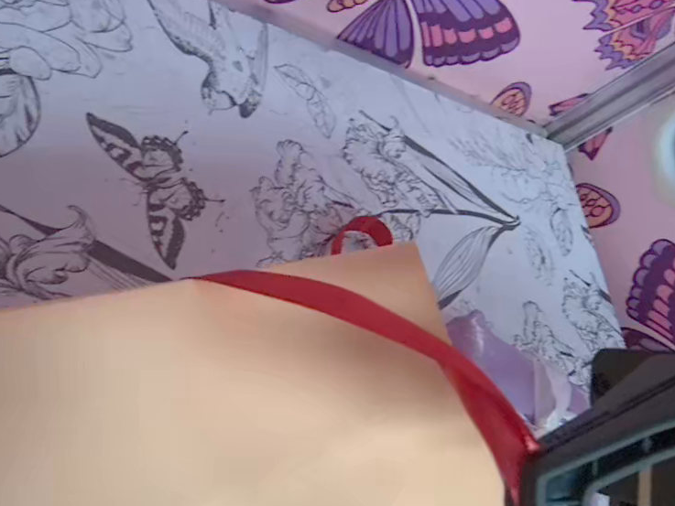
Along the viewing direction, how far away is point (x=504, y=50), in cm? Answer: 68.0 centimetres
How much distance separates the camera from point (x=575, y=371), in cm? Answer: 63.0 centimetres
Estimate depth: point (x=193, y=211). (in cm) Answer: 38.5 centimetres
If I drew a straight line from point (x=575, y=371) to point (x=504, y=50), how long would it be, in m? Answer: 0.318 metres
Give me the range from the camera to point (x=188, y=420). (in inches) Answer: 7.1 inches
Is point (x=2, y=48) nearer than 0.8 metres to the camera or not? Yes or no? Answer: yes
